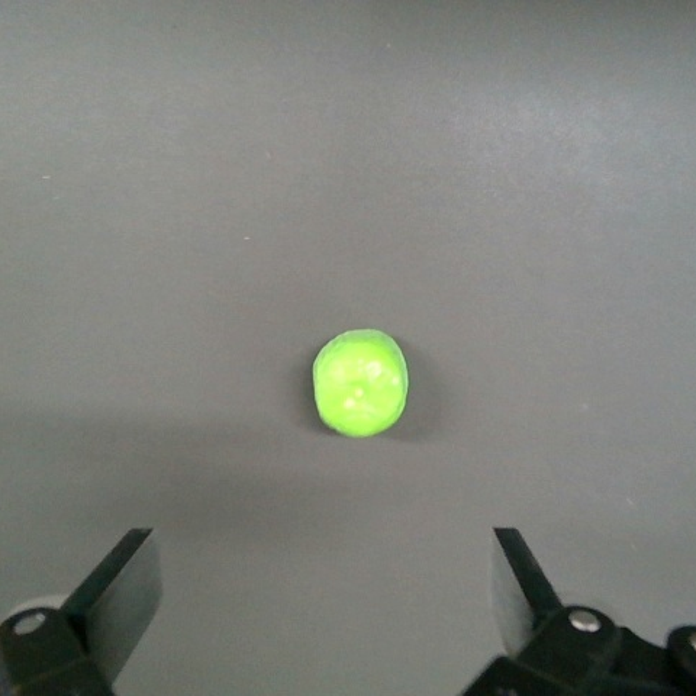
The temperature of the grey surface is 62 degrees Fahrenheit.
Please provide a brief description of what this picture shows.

The picture shows a single bright green, rounded object resting on a plain grey surface, with two dark gripper fingers visible at the lower corners.

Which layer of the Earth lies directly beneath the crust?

The mantle

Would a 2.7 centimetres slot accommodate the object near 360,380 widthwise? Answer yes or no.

no

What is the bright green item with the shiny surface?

A rounded, ball-like object

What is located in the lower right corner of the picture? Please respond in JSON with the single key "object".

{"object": "black gripper finger"}

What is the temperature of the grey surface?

The temperature of the grey surface is 62 degrees Fahrenheit.

